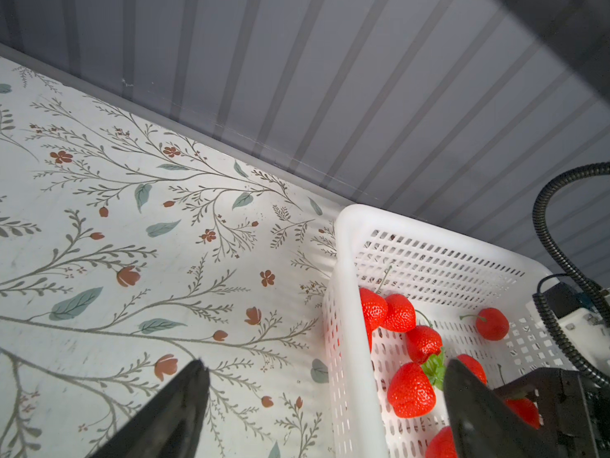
Query: Sideways distance, fingertips to the strawberry at column 410, row 392?
Result: right 7.7 cm
Query: In the direction the gripper is pointing, how far off is the white basket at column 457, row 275?
Result: 20.3 cm
Query: Is the white basket located on the left relative to the gripper in this image? (yes/no)
Result: no
Query: Along the gripper's forward direction, how far do the fingertips have left to the strawberry at column 410, row 392?
Result: 9.0 cm
